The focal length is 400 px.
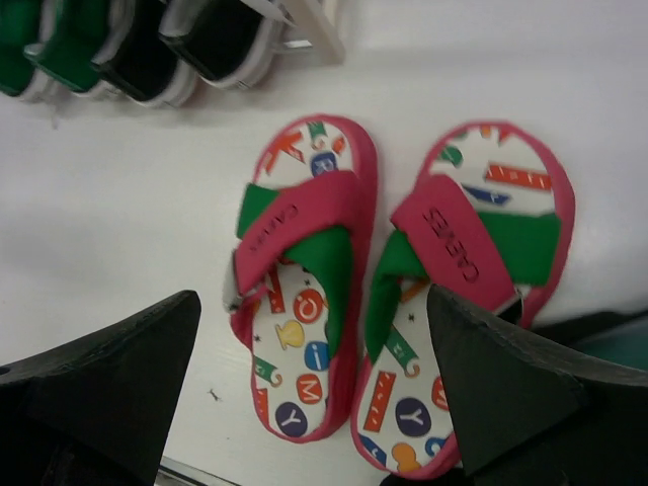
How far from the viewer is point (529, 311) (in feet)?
0.817

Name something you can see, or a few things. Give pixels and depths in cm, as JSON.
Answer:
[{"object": "flip-flops", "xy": [304, 213], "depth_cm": 25.5}]

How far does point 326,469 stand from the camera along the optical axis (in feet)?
1.078

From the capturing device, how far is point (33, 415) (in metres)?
0.066

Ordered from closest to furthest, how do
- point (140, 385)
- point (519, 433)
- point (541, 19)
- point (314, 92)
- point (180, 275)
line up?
point (519, 433) < point (140, 385) < point (541, 19) < point (314, 92) < point (180, 275)

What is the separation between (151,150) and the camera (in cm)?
41.0

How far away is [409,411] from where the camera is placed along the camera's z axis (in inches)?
10.57

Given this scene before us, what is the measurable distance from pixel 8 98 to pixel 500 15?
564 mm

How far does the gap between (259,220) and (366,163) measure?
0.088 m

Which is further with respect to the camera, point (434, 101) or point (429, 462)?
point (434, 101)

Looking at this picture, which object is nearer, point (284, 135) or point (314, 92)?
point (284, 135)

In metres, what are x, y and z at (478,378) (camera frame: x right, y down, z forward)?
(0.038, 0.033, 0.100)

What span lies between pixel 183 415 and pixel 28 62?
0.377 meters

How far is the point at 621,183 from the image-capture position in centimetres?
26.5

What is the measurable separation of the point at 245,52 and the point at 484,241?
0.224 m

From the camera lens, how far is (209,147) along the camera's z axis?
1.263ft

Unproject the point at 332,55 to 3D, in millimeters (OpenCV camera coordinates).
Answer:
(6, -160, 333)

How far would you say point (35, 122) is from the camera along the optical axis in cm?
47.5
